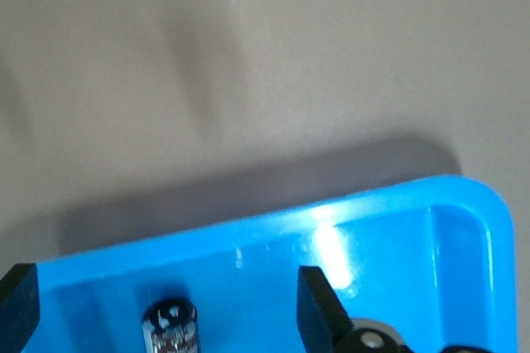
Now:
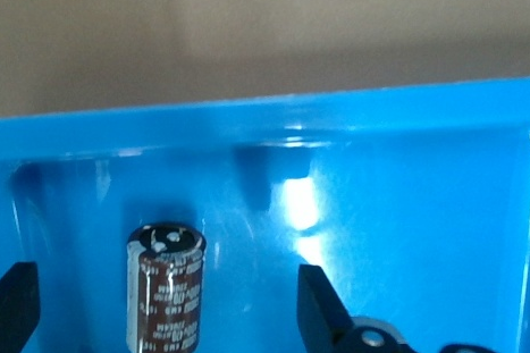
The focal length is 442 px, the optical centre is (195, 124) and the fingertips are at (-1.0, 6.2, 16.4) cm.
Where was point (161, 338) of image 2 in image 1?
out of view
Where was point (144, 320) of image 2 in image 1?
out of view
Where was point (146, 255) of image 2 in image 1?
[156, 333]
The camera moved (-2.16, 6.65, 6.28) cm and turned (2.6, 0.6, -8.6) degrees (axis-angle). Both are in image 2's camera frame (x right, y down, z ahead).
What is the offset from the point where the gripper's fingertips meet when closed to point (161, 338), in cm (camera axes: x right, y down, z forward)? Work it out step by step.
Same point in image 1: out of view, so can't triangulate
Estimated depth ~ 16.3 cm
Right of the camera = (x - centre x) * depth / focal length = (161 - 195) * 16.3 / 442 = -1.3 cm
Down from the camera = (y - centre y) * depth / focal length = (338 - 124) * 16.3 / 442 = 7.9 cm
Offset = (right, down, depth) - fingertips = (-1.3, 7.9, 16.3) - (-1.0, 6.2, 16.4) = (-0.3, 1.7, -0.1) cm
Between the fingers? maybe
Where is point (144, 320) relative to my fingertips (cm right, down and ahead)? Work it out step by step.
Same point in image 1: out of view, so can't triangulate
Estimated depth ~ 16.3 cm
Right of the camera = (x - centre x) * depth / focal length = (144 - 195) * 16.3 / 442 = -1.9 cm
Down from the camera = (y - centre y) * depth / focal length = (320 - 124) * 16.3 / 442 = 7.2 cm
Offset = (right, down, depth) - fingertips = (-1.9, 7.2, 16.3) - (-1.0, 6.2, 16.4) = (-0.9, 1.0, -0.1) cm
Between the fingers? maybe
